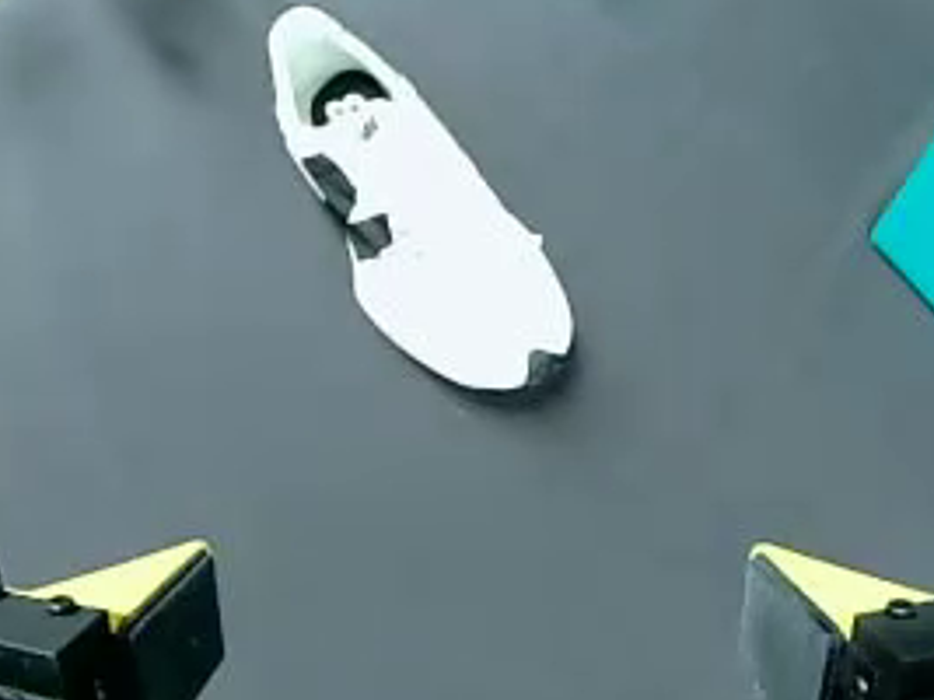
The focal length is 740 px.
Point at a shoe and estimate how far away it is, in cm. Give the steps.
Pixel: (456, 285)
Opposite edges: (351, 253), (467, 156)
Size in pixels = √((467 − 351)² + (253 − 156)²) = 151 px
True size ≈ 9.4 cm
Depth = focal length × true size / size in pixels = 740 × 9.4 / 151 = 46.1 cm
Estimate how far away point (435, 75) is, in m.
0.569
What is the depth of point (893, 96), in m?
0.510
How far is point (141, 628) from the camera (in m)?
0.080
